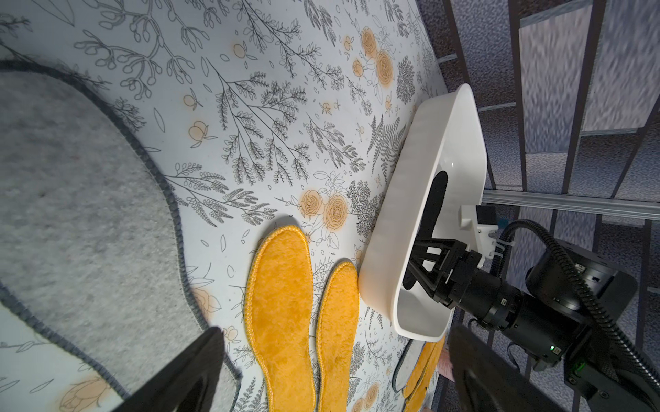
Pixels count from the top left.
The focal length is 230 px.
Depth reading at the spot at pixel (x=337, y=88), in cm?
25.5 cm.

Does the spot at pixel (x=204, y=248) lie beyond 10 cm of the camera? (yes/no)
Yes.

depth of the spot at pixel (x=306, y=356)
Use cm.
25.8 cm.

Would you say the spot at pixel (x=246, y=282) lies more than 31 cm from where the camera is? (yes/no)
No.

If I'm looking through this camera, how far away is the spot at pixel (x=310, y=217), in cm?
25.0 cm.

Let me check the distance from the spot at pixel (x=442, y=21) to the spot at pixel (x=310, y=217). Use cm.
40.6 cm.

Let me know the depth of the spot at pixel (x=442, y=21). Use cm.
40.2 cm.

